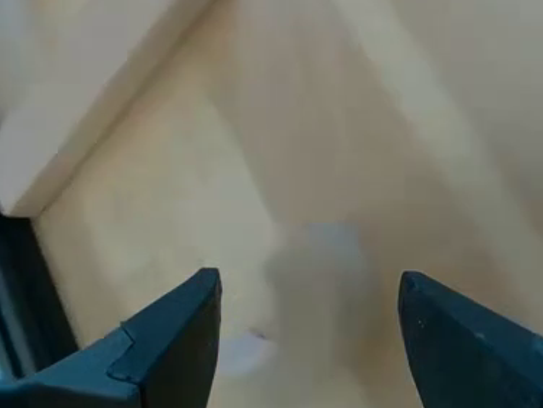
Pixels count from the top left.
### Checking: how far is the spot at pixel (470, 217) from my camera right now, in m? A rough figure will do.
approximately 0.12 m

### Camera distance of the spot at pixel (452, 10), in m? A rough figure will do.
approximately 0.12 m

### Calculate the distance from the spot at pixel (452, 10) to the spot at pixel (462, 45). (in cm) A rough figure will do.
approximately 1 cm

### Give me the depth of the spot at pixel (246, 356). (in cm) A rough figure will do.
approximately 15 cm

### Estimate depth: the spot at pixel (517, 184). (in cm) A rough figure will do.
approximately 11 cm

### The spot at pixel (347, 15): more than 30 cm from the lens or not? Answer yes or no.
no

